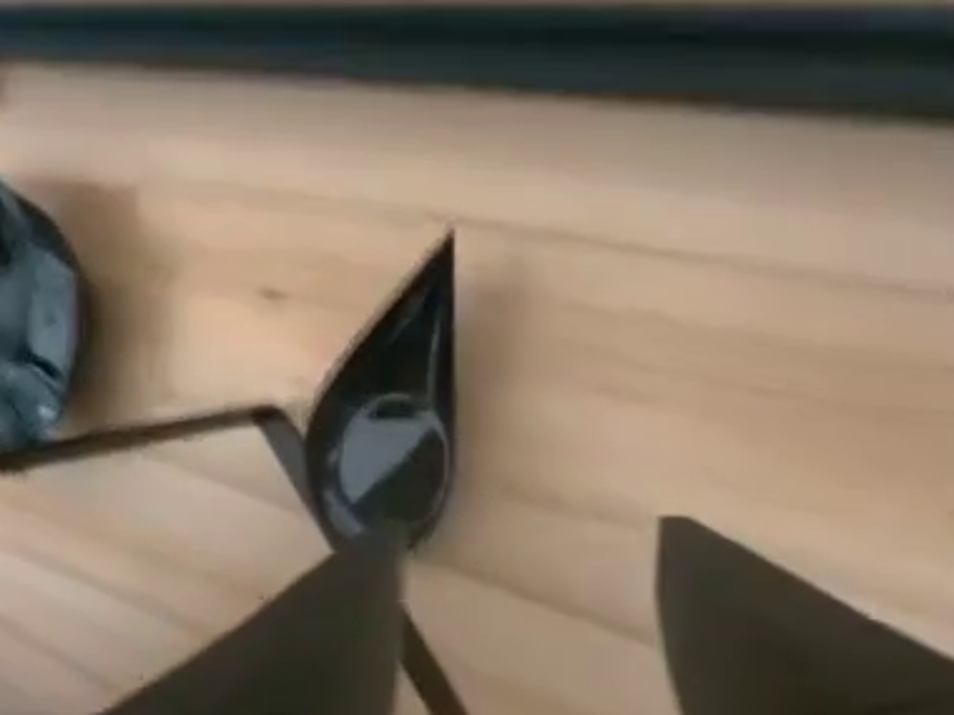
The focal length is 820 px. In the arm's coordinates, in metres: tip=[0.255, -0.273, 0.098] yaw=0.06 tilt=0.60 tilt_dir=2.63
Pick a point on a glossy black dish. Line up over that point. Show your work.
Glossy black dish: pixel (8, 287)
Going straight down, the gripper lands at: (715, 470)
Error right in the image ≈ -0.234 m
Error up in the image ≈ 0.054 m
Image right, in the arm's axes = (cos(yaw), sin(yaw)) = (cos(0.06), sin(0.06)) = (0.998, 0.060)
Image up, in the arm's axes = (-sin(yaw), cos(yaw)) = (-0.060, 0.998)
Move = error right × image right + error up × image up = -0.234 × (0.998, 0.060) + 0.054 × (-0.060, 0.998) = (-0.237, 0.040) m
Goal = tip + move = (0.255, -0.273) + (-0.237, 0.040) = (0.018, -0.233) m
Length of the move = √((-0.237)² + 0.040²) = 0.240 m
Lined up already (within 0.02 m)? 0.240 ≥ 0.02, so no
